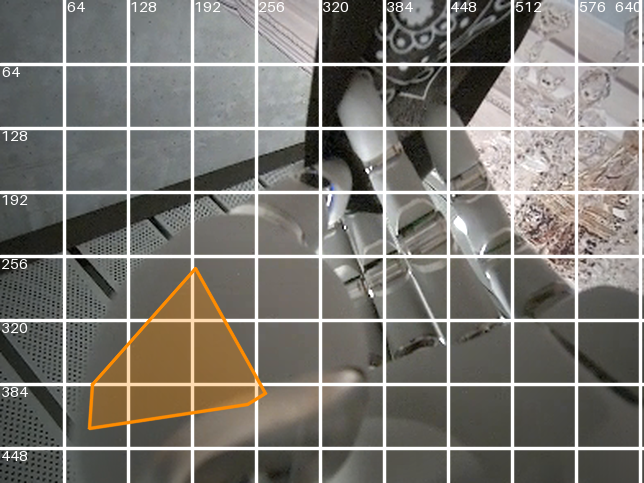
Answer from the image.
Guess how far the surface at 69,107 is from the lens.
Roughly 87.5 cm
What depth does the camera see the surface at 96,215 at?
Roughly 107.9 cm
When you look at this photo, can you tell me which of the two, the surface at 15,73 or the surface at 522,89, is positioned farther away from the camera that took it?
The surface at 15,73
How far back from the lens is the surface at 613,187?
Roughly 27.2 cm
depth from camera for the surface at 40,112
Roughly 84.2 cm
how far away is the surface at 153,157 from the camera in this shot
Roughly 111.5 cm
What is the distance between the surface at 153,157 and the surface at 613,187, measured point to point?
Roughly 111.0 cm
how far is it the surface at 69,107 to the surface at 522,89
Roughly 91.8 cm
